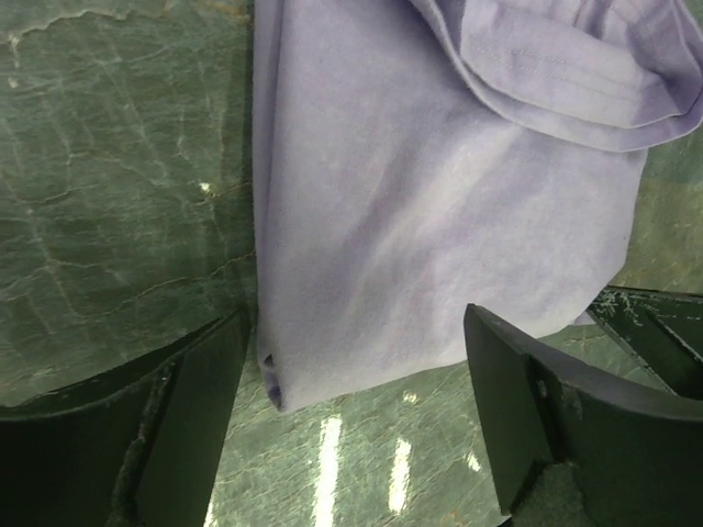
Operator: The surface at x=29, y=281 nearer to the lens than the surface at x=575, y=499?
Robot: No
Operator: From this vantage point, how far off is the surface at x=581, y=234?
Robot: Roughly 22.9 cm
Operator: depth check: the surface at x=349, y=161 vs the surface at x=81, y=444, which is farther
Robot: The surface at x=349, y=161
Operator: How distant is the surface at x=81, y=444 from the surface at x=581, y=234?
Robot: Roughly 23.5 cm
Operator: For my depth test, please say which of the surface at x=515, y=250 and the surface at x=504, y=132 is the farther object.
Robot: The surface at x=515, y=250
